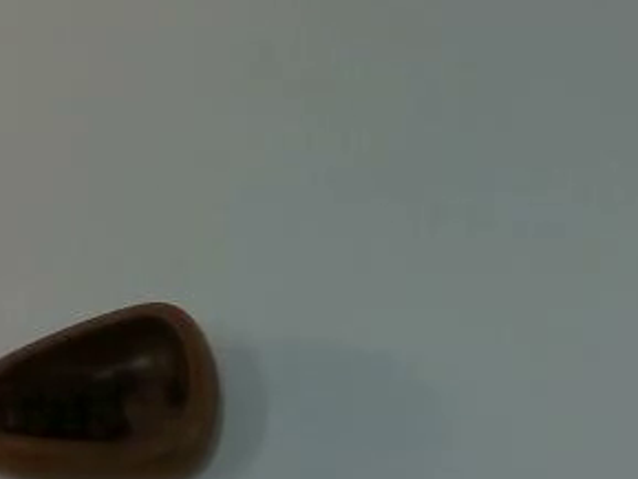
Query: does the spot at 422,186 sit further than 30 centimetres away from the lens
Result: yep
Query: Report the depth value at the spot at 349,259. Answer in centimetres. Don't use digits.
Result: fifty-five centimetres
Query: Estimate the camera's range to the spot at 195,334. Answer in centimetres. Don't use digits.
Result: fifty centimetres
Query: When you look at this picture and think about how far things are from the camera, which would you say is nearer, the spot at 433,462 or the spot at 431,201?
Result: the spot at 433,462
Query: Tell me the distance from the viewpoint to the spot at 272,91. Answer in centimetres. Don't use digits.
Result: sixty-four centimetres
